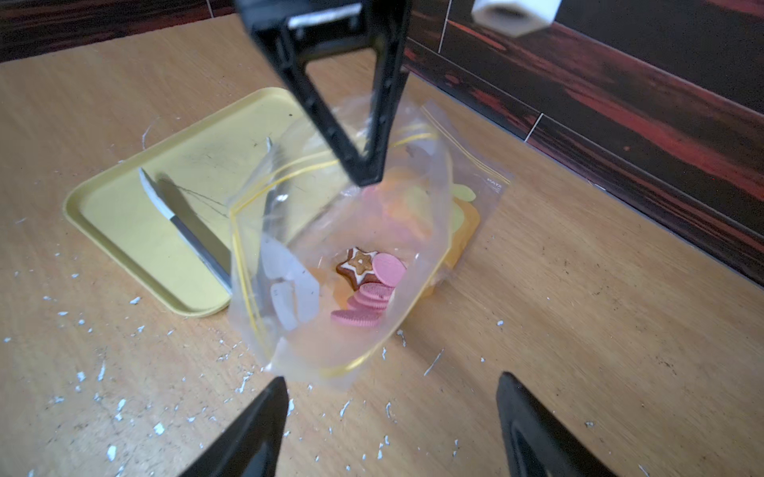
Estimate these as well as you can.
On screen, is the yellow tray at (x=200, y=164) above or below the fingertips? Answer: above
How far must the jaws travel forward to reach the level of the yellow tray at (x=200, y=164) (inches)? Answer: 11.1 in
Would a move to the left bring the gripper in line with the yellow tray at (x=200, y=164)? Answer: yep
